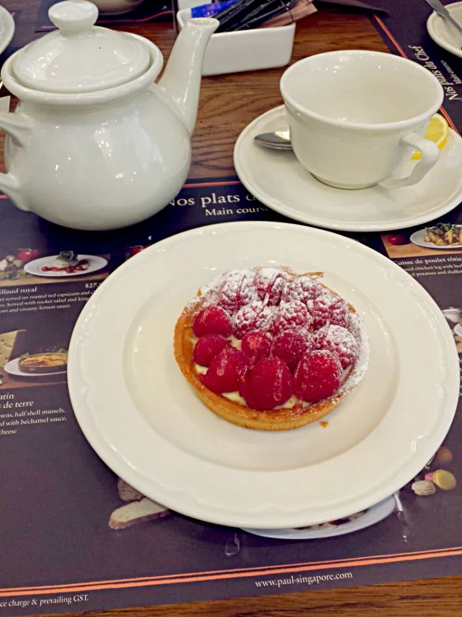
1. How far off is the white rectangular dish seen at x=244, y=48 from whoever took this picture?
roughly 56.5 centimeters
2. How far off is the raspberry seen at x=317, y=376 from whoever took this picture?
roughly 34.9 centimeters
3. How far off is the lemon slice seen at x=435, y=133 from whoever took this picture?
roughly 49.6 centimeters
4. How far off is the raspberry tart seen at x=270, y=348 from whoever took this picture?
roughly 36.4 centimeters
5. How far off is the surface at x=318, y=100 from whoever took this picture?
roughly 49.5 centimeters
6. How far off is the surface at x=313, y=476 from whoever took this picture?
roughly 32.6 centimeters
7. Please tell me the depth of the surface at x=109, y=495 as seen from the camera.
roughly 33.1 centimeters
